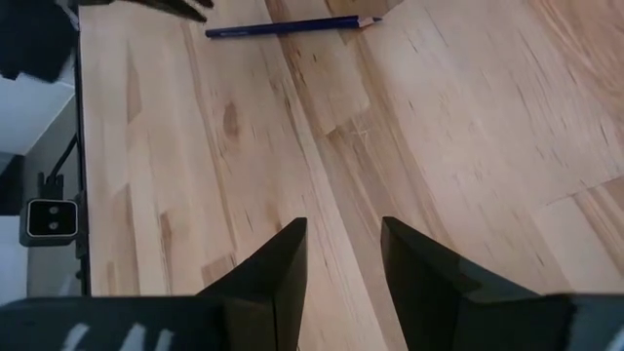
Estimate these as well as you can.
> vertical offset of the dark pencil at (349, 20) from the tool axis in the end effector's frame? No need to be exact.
3 in up.
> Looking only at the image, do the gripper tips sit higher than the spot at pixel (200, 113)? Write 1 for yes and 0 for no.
0.
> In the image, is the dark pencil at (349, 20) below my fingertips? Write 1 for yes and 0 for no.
0.
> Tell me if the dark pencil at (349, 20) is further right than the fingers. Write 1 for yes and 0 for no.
1
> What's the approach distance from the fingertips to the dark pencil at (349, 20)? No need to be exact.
Roughly 5 in.
